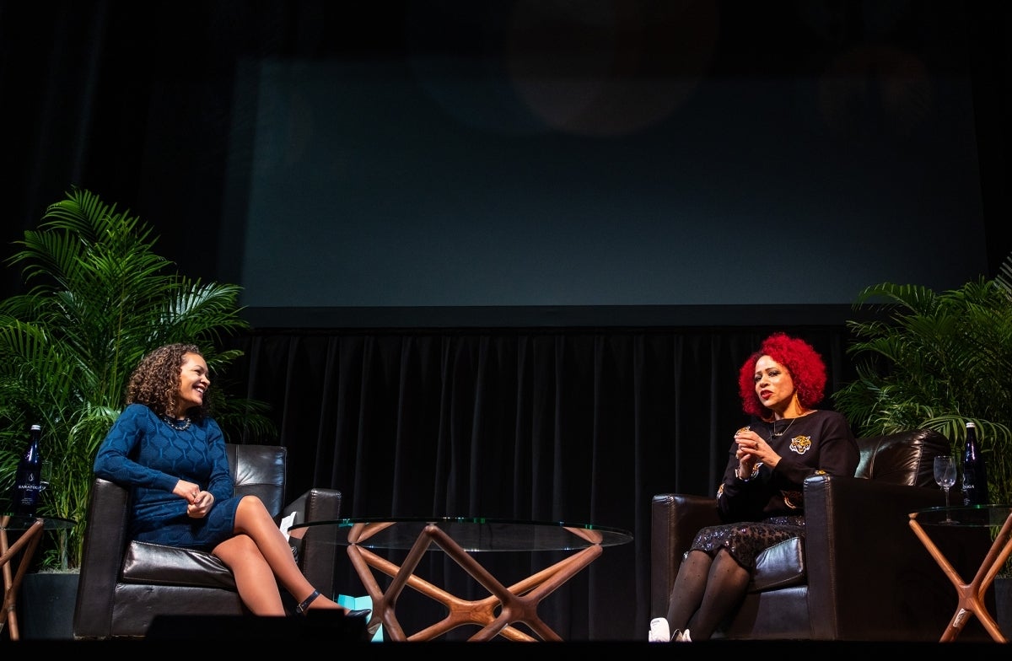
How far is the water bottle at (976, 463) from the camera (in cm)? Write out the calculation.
Opposite edges: (974, 422), (974, 505)
Physical size ≈ 26.9 cm
Size in pixels = 505 - 422 = 83 px
Focal length ≈ 970 px
Depth = focal length × physical size / size in pixels = 970 × 26.9 / 83 = 314.4 cm
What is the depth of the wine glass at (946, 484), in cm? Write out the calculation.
Opposite edges: (946, 456), (946, 523)
Physical size ≈ 19.9 cm
Size in pixels = 523 - 456 = 67 px
Depth = focal length × physical size / size in pixels = 970 × 19.9 / 67 = 288.1 cm
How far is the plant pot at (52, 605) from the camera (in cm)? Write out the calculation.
Opposite edges: (48, 571), (48, 639)
Physical size ≈ 24.8 cm
Size in pixels = 639 - 571 = 68 px
Depth = focal length × physical size / size in pixels = 970 × 24.8 / 68 = 353.8 cm
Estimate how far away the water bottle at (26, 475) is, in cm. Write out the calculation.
Opposite edges: (37, 424), (21, 515)
Physical size ≈ 34.1 cm
Size in pixels = √((37 - 21)² + (515 - 424)²) = 92 px
Depth = focal length × physical size / size in pixels = 970 × 34.1 / 92 = 359.5 cm
